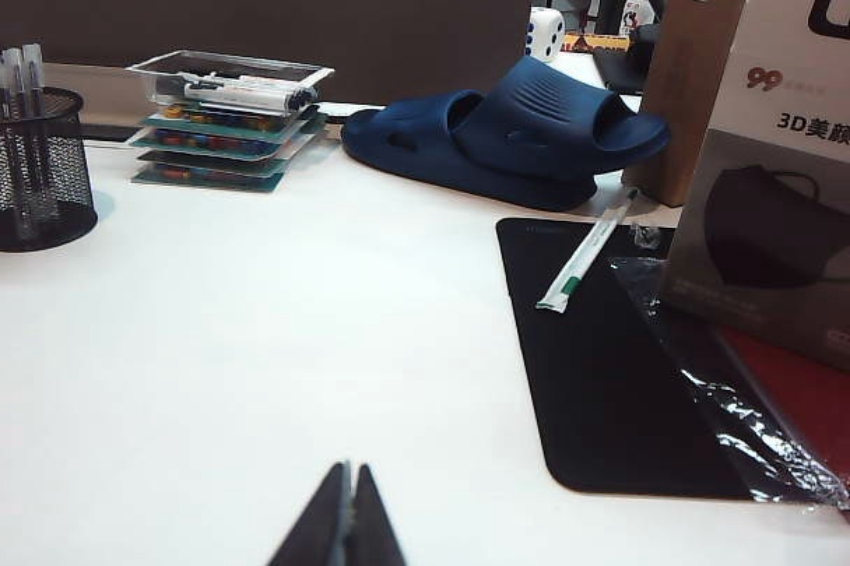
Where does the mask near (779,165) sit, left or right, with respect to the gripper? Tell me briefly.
The mask near (779,165) is positioned to the gripper's right.
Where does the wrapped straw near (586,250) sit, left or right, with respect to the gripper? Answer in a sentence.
The wrapped straw near (586,250) is positioned to the gripper's right.
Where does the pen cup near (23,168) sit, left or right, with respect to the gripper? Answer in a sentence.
The pen cup near (23,168) is positioned to the gripper's left.
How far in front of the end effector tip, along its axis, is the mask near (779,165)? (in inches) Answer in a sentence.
The along-axis distance from the fingertips to the mask near (779,165) works out to 10.4in.
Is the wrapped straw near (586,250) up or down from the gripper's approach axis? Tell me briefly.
It's down in the gripper's frame.
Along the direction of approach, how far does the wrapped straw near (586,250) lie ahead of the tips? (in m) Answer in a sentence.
Along where the gripper points, the separation between its tips and the wrapped straw near (586,250) is 0.347m.
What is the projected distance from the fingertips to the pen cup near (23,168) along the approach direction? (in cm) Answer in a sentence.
The axial distance from the jaws to the pen cup near (23,168) is 33.2cm.
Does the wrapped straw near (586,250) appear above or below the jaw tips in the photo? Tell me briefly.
The wrapped straw near (586,250) appears above the jaw tips in the photo.
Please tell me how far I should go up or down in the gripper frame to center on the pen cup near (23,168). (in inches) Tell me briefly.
Go 4.4in down.
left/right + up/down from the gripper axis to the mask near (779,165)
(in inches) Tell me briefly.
Move the gripper 8.2in right and 2.8in down.
